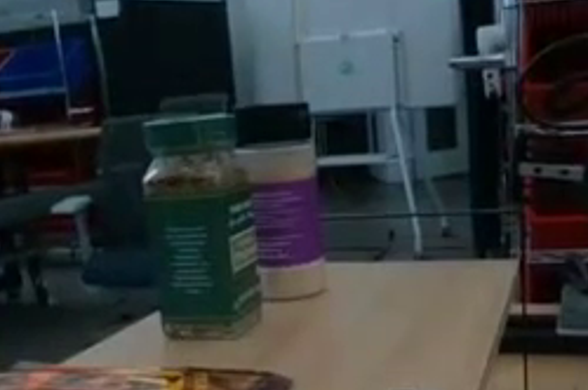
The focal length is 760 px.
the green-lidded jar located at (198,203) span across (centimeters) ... 5
